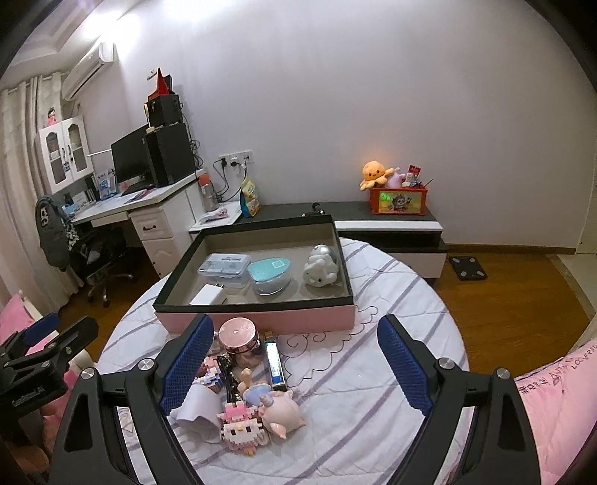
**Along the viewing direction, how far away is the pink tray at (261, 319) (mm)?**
274 mm

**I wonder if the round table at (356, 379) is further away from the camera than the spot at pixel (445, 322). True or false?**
false

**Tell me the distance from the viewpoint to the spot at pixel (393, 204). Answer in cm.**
117 cm

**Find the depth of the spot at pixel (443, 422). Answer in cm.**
4 cm

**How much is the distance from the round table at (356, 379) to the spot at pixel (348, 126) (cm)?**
133 cm

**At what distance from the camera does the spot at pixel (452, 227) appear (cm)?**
137 cm

